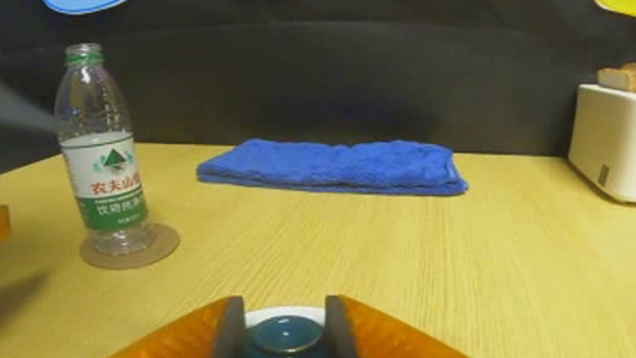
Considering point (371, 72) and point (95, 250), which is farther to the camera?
point (371, 72)

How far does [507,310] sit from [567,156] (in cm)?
45.5

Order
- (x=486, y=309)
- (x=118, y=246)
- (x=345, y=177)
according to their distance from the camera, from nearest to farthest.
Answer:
1. (x=486, y=309)
2. (x=118, y=246)
3. (x=345, y=177)

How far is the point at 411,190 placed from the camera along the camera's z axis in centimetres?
40.8

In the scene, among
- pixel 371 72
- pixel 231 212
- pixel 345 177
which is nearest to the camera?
pixel 231 212

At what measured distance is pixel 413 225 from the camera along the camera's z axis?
1.110ft

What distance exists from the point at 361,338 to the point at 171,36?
1.829 ft

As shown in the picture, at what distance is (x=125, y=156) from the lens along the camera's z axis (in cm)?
25.3

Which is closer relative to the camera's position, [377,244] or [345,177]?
[377,244]

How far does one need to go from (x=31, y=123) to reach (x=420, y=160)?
81.3cm

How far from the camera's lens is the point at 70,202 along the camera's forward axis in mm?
381

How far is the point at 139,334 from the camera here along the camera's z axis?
18.5 cm

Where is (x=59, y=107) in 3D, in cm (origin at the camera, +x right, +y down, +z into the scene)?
(-19.5, -6.3, 21.8)

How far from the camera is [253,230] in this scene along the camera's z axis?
13.08 inches

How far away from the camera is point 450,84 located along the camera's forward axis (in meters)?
0.49

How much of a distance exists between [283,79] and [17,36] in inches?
23.87

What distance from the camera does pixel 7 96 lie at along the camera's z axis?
0.56 metres

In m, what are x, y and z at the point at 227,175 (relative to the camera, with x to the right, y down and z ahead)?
(-0.113, -0.004, 0.446)

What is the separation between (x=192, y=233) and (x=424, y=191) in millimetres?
256

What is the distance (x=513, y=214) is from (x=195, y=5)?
530mm

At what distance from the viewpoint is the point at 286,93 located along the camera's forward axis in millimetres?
535

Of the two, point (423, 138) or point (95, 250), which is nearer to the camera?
point (95, 250)

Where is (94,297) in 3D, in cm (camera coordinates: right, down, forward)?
(-16.2, 9.9, 21.4)
